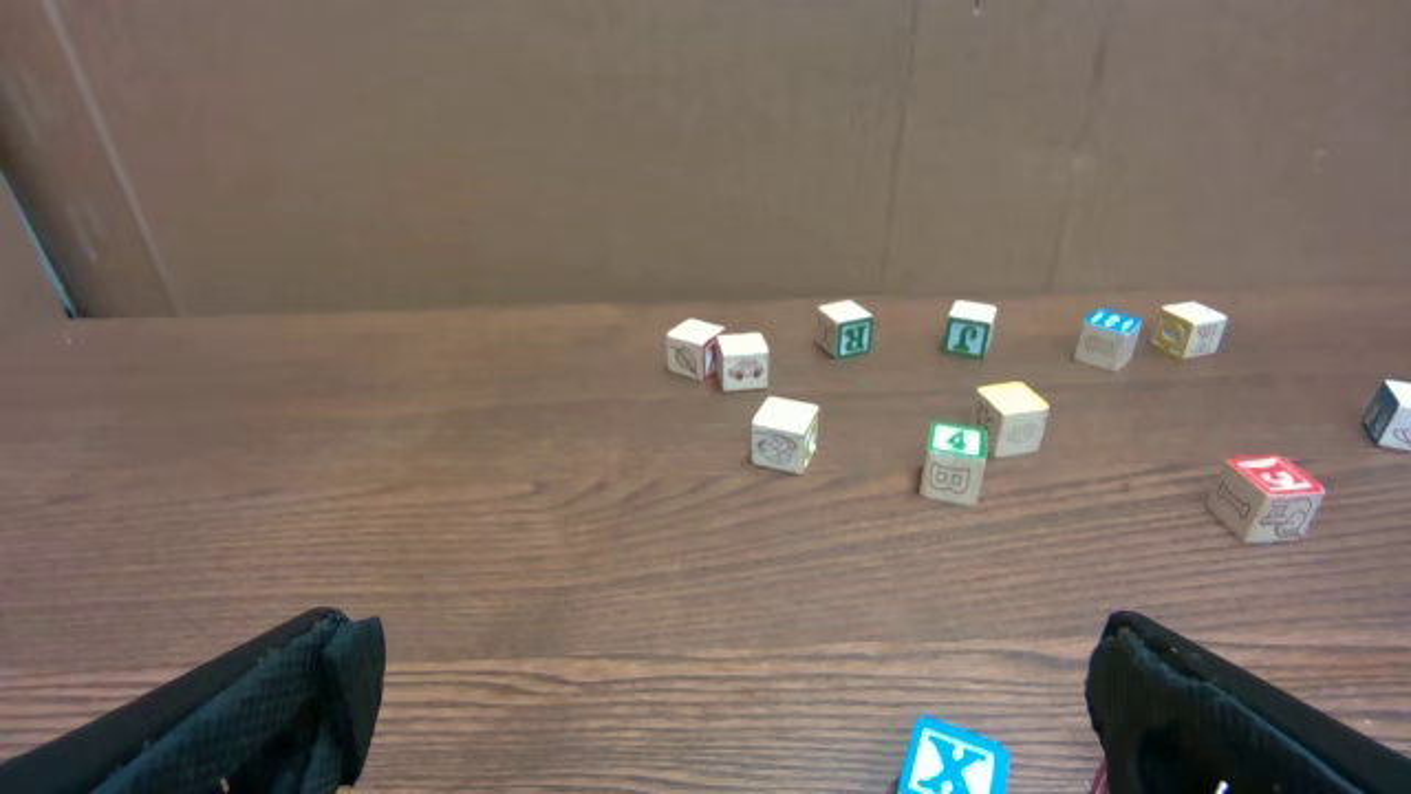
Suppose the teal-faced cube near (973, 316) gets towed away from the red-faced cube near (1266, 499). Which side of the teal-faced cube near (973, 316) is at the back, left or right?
right
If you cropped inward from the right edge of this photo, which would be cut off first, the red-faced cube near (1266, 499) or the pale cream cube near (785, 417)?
the red-faced cube
